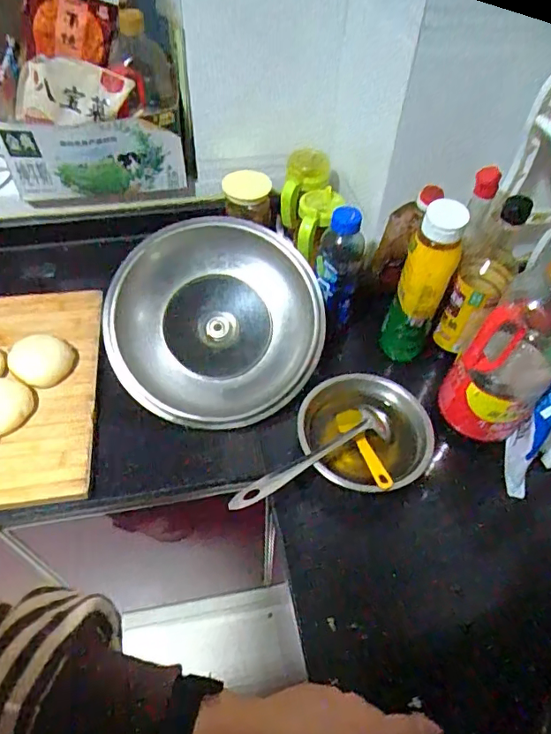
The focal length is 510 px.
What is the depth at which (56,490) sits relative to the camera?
1.999 ft

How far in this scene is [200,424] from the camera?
0.677m

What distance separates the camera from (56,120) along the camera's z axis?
27.34 inches

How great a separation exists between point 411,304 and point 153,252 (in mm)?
365

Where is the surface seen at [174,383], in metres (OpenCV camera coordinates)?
(-0.142, 0.023, 0.710)

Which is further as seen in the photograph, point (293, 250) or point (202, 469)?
point (293, 250)

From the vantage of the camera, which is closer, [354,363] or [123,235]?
[354,363]

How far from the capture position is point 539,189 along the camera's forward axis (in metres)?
0.705

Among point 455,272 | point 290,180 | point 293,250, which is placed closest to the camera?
point 455,272

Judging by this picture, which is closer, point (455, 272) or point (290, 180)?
point (455, 272)

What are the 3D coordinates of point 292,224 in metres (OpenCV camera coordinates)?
(0.029, -0.239, 0.846)

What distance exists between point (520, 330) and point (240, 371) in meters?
0.365

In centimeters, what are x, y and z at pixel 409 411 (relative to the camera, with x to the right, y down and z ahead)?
(16.6, 5.5, 62.7)

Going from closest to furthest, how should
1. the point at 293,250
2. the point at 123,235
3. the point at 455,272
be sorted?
the point at 455,272 < the point at 293,250 < the point at 123,235

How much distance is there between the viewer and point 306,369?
696 mm

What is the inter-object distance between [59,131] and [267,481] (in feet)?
1.856

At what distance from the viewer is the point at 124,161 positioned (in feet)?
2.585

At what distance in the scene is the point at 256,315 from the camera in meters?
0.741

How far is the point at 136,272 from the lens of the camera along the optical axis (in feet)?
2.379

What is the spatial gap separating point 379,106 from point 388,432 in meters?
0.746

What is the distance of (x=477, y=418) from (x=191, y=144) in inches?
23.91

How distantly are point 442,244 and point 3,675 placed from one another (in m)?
0.581

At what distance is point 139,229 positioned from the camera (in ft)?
3.021
